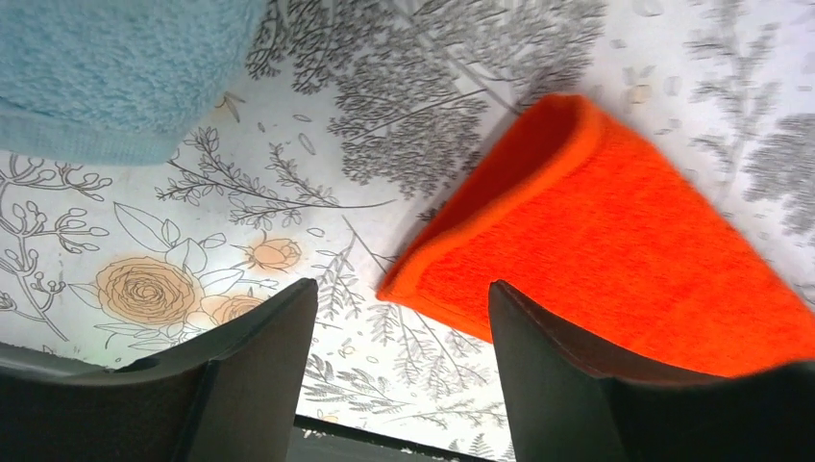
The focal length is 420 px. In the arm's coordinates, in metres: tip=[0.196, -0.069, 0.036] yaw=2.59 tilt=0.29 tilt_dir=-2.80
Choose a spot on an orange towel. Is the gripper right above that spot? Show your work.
Orange towel: at (576, 218)
Where the gripper would land: (387, 228)
Offset right in the picture ~ 0.087 m
Offset up in the picture ~ -0.003 m
Picture right, in the arm's axes = (cos(yaw), sin(yaw)) = (cos(2.59), sin(2.59)) = (-0.852, 0.524)
Picture up, in the arm's axes = (-sin(yaw), cos(yaw)) = (-0.524, -0.852)
Move = offset right * picture right + offset up * picture up = 0.087 * (-0.852, 0.524) + (-0.003) * (-0.524, -0.852) = (-0.073, 0.048) m
Target = tip + move = (0.196, -0.069) + (-0.073, 0.048) = (0.123, -0.021) m
Length of the move = sqrt((-0.073)**2 + 0.048**2) = 0.087 m
Lined up (within 0.02 m)? 0.087 >= 0.02, so no
